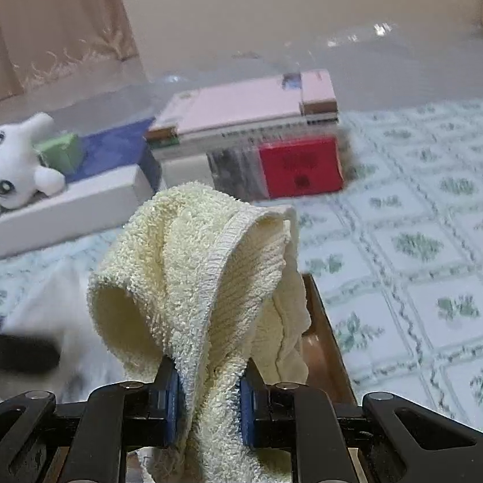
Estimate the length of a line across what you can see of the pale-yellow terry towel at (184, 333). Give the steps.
Real size ≈ 7.0 cm
Edge pixels: (100, 335), (305, 332)
Size in the image = sqrt((305 - 100)^2 + (335 - 332)^2) = 205 px
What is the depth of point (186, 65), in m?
1.25
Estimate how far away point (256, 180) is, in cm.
51.5
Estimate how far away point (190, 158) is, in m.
0.52
